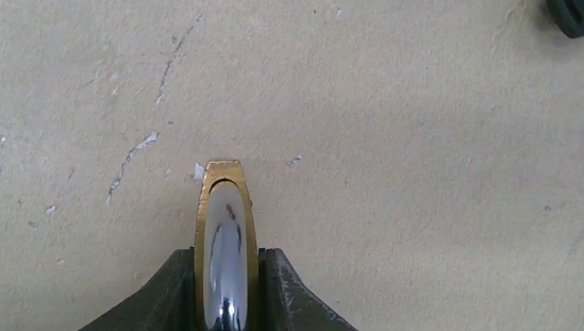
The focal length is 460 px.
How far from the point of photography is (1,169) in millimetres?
148

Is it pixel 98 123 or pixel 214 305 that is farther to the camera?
pixel 98 123

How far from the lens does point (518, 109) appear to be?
20.2 cm

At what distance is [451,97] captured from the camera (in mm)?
194

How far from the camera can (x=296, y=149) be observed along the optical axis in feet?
0.58

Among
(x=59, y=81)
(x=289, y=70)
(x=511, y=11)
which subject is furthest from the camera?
(x=511, y=11)

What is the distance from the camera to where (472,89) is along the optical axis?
196 millimetres

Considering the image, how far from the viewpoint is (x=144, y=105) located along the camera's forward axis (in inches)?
6.33

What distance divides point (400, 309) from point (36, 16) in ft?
0.58

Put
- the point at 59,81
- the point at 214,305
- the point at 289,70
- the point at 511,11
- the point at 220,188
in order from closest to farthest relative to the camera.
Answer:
the point at 214,305 → the point at 220,188 → the point at 59,81 → the point at 289,70 → the point at 511,11

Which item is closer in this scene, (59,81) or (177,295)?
(177,295)

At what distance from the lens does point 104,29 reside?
0.514ft

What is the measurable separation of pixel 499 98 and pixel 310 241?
101mm

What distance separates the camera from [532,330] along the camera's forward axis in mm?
208

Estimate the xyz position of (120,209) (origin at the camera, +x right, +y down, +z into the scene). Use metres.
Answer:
(-0.061, 0.016, 0.159)

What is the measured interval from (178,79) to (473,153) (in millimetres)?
124

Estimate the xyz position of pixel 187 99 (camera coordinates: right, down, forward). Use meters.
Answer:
(-0.038, -0.024, 0.165)

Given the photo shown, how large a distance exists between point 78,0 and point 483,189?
0.572 ft

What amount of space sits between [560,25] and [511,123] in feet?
0.14

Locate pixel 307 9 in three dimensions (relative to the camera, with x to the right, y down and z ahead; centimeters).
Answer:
(0.6, -5.9, 17.6)

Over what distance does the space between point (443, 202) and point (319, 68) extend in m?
0.08

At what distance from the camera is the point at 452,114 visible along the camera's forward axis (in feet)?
0.64
